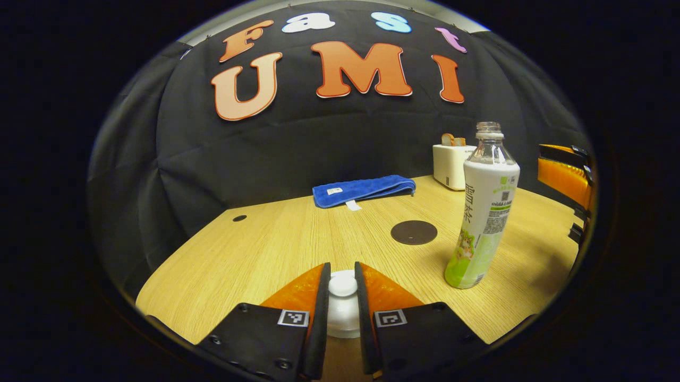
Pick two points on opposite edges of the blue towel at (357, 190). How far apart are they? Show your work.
Physical size ≈ 31.2 cm
Endpoints: (314, 198), (413, 182)
Apparent size = √((413 − 314)² + (198 − 182)²) = 100 px
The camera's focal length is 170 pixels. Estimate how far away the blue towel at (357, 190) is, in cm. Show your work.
Distance from the camera = focal length × physical size ÷ apparent size = 170 × 31.2 ÷ 100 = 53.0 cm
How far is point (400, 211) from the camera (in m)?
0.387
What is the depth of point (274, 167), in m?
0.538
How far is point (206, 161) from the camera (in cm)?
47.1
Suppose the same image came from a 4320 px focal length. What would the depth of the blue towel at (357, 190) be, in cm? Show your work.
Distance from the camera = focal length × physical size ÷ apparent size = 4320 × 31.2 ÷ 100 = 1347.8 cm
